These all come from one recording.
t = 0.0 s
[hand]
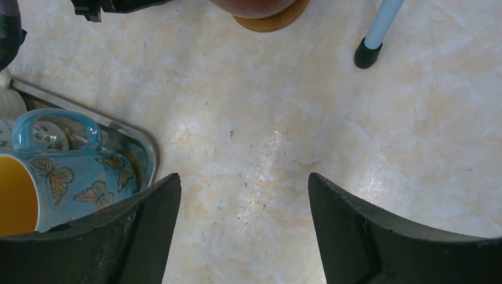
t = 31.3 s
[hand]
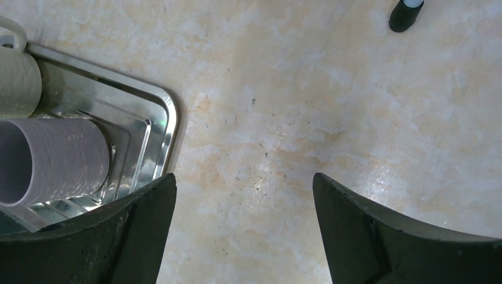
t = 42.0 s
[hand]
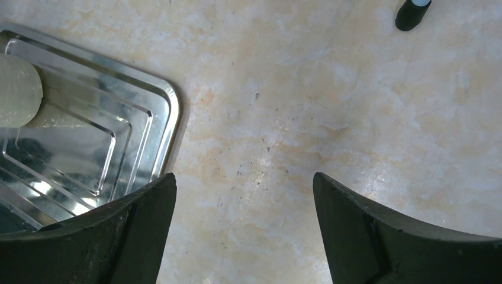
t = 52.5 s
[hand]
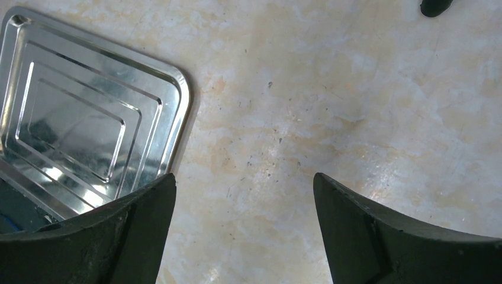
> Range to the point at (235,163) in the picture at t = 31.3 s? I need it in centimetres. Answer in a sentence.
I'd say 27.5 centimetres.
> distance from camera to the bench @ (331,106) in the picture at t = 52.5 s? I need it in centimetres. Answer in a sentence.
That's 23.8 centimetres.
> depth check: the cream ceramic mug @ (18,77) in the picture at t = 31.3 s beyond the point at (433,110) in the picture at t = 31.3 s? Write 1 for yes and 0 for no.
1
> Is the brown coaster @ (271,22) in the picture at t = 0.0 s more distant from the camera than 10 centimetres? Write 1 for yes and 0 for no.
1
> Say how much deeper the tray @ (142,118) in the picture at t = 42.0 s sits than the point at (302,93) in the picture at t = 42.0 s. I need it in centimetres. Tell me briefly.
Just about 5.7 centimetres.
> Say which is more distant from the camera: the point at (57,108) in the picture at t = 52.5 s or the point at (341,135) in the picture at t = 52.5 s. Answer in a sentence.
My answer is the point at (57,108) in the picture at t = 52.5 s.
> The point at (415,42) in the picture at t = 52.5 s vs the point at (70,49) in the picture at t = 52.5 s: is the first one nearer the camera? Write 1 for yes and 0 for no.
1
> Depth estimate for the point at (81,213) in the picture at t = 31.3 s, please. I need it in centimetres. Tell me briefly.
Roughly 35.0 centimetres from the viewpoint.
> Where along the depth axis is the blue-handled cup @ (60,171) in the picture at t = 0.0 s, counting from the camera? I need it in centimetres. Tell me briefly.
Maybe 22.4 centimetres.
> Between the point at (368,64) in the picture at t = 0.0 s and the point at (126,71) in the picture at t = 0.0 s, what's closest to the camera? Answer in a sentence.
The point at (368,64) in the picture at t = 0.0 s is nearer.
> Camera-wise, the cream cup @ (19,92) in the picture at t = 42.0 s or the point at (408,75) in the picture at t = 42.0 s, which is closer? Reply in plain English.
The point at (408,75) in the picture at t = 42.0 s, it seems.
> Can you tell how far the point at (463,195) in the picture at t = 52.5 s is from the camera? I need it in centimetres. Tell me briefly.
20.6 centimetres, roughly.
